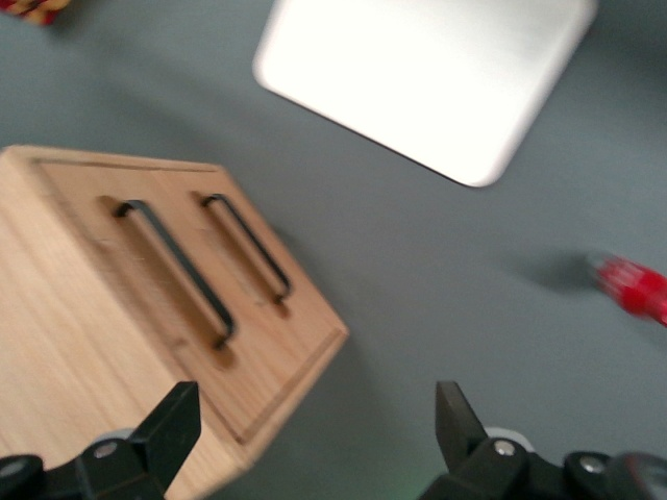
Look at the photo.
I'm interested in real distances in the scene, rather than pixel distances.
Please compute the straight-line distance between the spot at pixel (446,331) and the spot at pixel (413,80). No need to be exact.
Close to 362 millimetres.
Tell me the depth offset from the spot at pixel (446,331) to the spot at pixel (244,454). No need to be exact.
I'd say -267 millimetres.
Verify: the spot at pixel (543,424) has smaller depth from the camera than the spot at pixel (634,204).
No.
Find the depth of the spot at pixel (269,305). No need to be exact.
Depth: 509 millimetres.
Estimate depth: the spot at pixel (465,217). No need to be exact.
Estimated at 562 millimetres.
